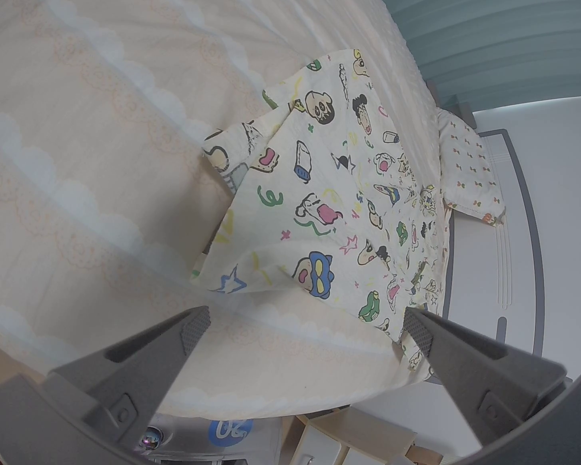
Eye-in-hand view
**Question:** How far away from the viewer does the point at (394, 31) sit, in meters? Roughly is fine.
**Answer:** 0.56 meters.

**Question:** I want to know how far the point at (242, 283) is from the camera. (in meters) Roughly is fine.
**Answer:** 0.13 meters.

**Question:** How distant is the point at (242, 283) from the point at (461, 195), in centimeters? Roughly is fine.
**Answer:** 99 centimeters.

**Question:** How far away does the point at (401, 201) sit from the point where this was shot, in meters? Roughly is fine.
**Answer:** 0.31 meters.

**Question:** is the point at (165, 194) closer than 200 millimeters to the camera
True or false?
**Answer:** True.

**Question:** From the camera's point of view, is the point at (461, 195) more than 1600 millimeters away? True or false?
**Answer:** False.

